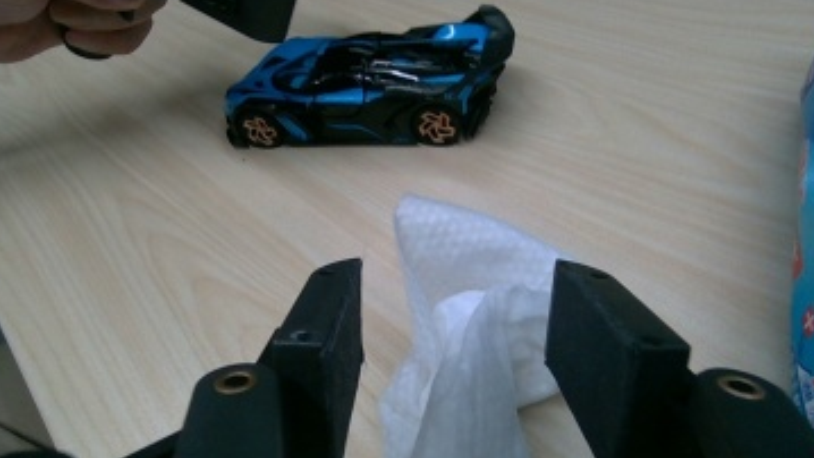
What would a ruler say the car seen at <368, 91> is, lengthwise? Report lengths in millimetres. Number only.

136

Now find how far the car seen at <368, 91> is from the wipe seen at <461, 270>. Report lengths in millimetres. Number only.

126

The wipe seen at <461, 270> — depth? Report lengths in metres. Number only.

0.127

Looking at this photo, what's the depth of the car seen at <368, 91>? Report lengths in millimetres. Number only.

221

